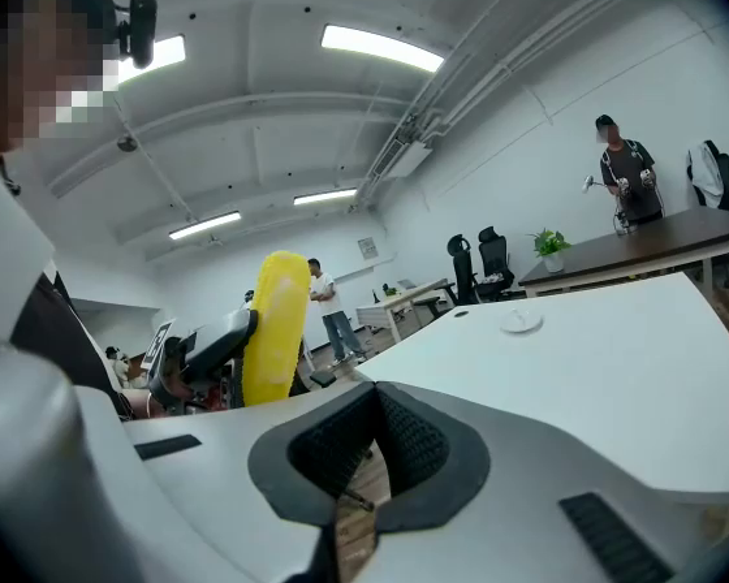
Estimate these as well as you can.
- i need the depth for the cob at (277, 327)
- Around 0.16 m.
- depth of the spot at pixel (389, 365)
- Around 0.63 m.
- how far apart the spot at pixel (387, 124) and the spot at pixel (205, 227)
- Around 3.56 m.
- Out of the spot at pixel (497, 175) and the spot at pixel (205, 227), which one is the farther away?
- The spot at pixel (205, 227).
